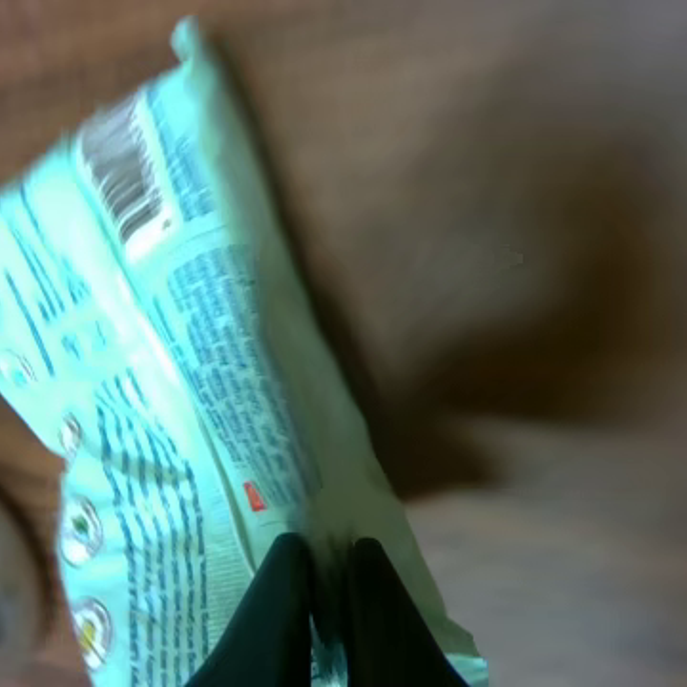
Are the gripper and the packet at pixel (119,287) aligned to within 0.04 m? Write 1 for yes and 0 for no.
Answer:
0
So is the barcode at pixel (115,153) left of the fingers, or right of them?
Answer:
left
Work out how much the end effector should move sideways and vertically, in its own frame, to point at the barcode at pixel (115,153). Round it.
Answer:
2 in to the left, then 2 in up
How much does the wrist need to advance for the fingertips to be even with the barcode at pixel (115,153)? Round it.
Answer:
2 in
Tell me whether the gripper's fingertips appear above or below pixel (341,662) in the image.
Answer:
above
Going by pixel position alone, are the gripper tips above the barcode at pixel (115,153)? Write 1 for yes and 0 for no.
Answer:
0
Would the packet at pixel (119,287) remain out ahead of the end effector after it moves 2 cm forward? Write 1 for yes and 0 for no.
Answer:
1
